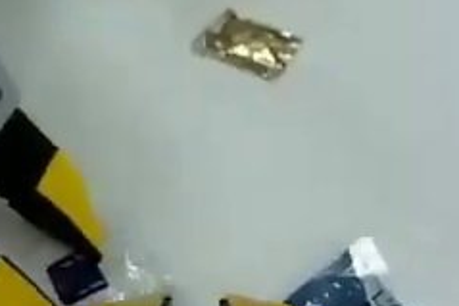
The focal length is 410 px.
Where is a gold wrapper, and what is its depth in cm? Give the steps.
Pixel: (241, 43)
Opposite edges: (207, 28), (290, 60)
Apparent size = √((290 − 207)² + (60 − 28)²) = 89 px
Real size ≈ 6.5 cm
Depth = focal length × real size / apparent size = 410 × 6.5 / 89 = 29.9 cm
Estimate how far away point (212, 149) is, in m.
0.219
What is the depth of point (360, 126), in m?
0.245
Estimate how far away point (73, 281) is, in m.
0.157
